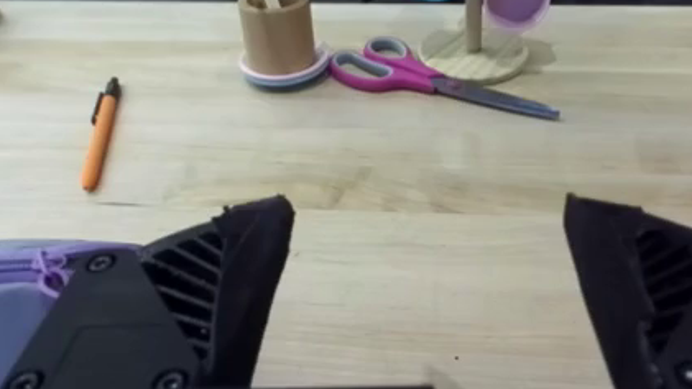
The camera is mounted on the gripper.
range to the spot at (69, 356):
12.3 cm
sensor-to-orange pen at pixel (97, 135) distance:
48.8 cm
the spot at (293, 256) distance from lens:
38.4 cm
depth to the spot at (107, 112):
51.2 cm
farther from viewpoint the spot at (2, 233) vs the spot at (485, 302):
The spot at (2, 233)
